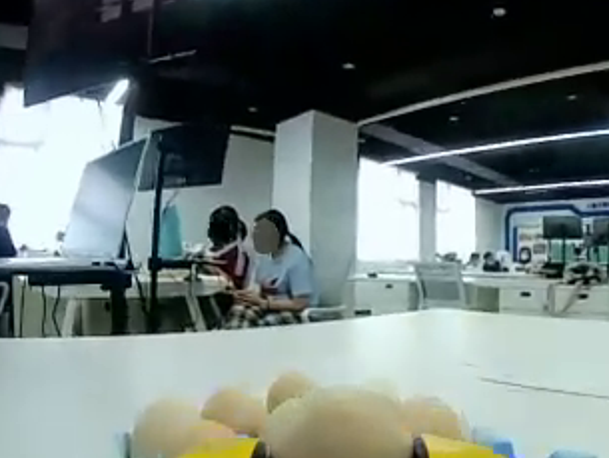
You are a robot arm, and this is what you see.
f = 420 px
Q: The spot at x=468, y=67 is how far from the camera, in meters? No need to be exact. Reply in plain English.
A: 3.5m from the camera.
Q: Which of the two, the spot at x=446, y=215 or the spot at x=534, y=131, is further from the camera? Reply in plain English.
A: I think the spot at x=446, y=215.
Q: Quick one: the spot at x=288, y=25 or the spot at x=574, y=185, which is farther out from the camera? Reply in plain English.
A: Looks like the spot at x=574, y=185.
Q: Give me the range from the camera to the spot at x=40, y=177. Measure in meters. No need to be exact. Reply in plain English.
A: Depth: 4.0m.
